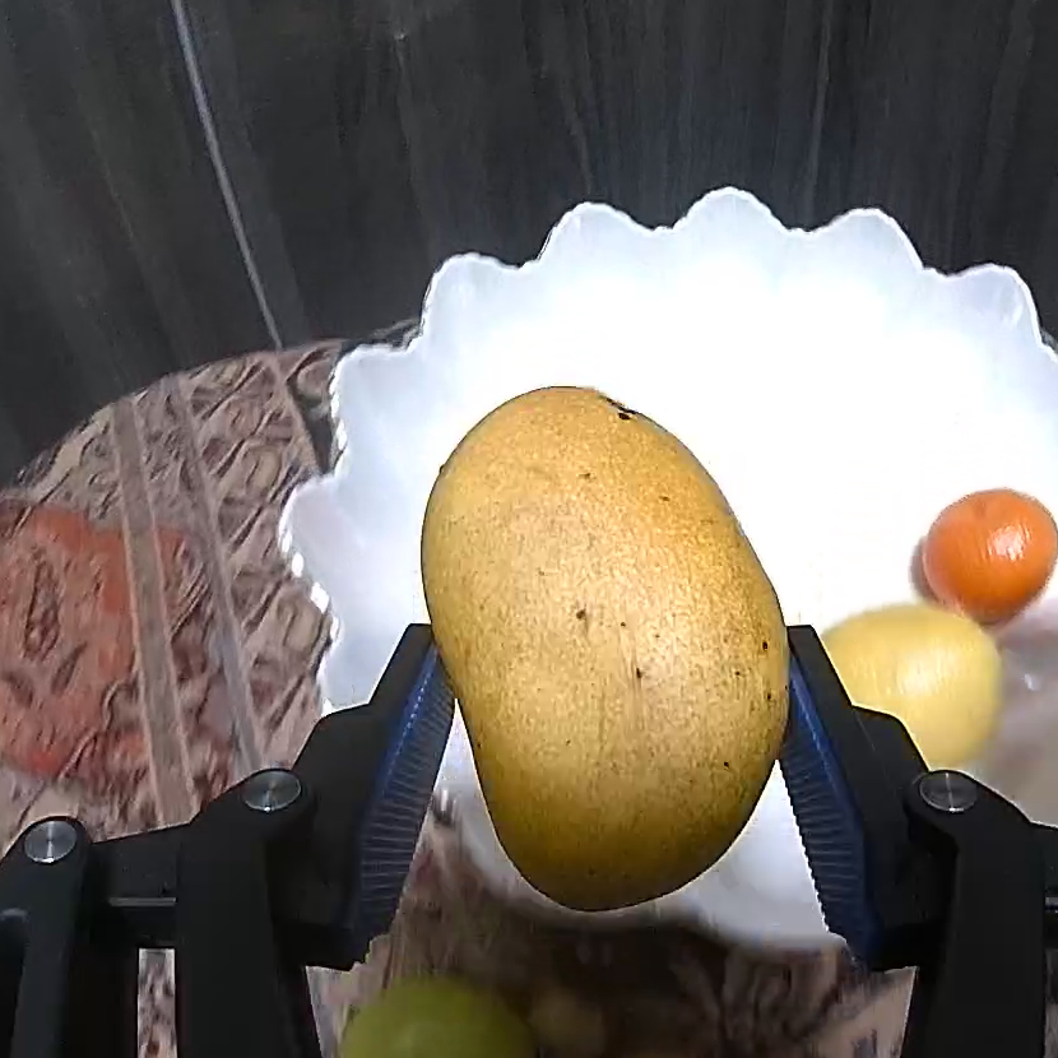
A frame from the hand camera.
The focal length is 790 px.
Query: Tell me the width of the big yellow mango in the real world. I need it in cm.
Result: About 4.6 cm.
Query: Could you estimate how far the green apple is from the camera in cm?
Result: About 13.3 cm.
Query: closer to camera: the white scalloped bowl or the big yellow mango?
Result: The big yellow mango.
